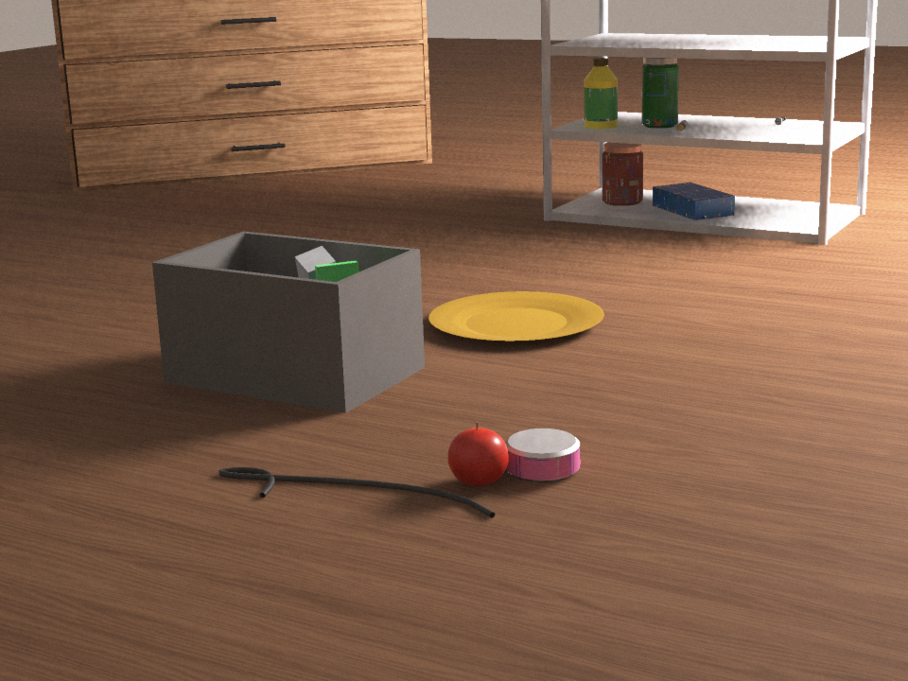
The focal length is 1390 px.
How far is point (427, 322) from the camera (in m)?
2.161
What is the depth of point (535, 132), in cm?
391.2
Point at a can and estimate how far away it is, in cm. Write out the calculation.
Position in the image: (543, 455)
Edges: (508, 455), (579, 455)
Apparent size = 579 - 508 = 71 px
Physical size ≈ 7.9 cm
Distance from the camera = focal length · physical size / apparent size = 1390 · 7.9 / 71 = 154.7 cm
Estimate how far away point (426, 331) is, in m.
2.113
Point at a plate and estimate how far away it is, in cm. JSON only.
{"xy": [515, 316], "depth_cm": 216.0}
